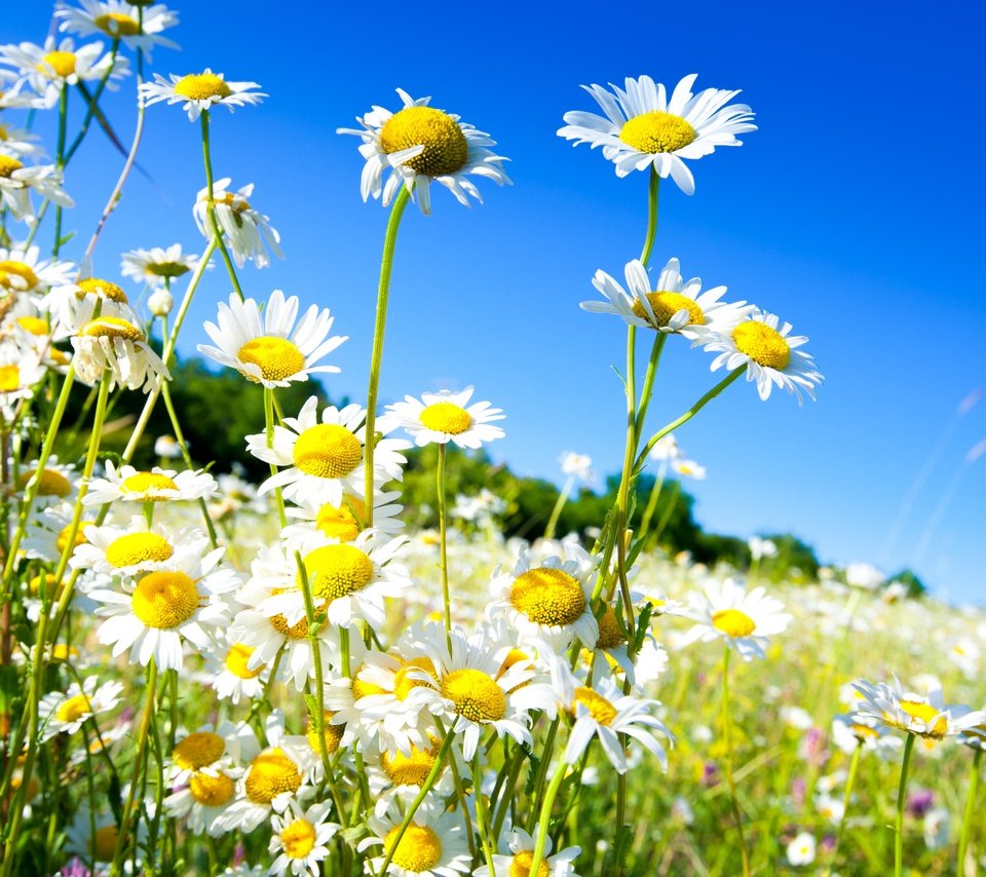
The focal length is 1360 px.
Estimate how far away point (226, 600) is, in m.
0.322
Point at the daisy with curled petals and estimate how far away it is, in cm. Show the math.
Position in the image: (658, 126)
Endpoints: (560, 128), (755, 126)
Apparent span = √((755 - 560)² + (128 - 126)²) = 195 px
Actual span ≈ 4.5 cm
Distance = focal length · actual span / apparent span = 1360 · 4.5 / 195 = 31.4 cm
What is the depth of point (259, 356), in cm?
31.4
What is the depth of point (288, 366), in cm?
31.5
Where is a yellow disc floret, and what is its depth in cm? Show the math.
Position in the image: (428, 137)
Endpoints: (386, 121), (468, 158)
Apparent span = √((468 - 386)² + (158 - 121)²) = 90 px
Actual span ≈ 1.9 cm
Distance = focal length · actual span / apparent span = 1360 · 1.9 / 90 = 28.7 cm
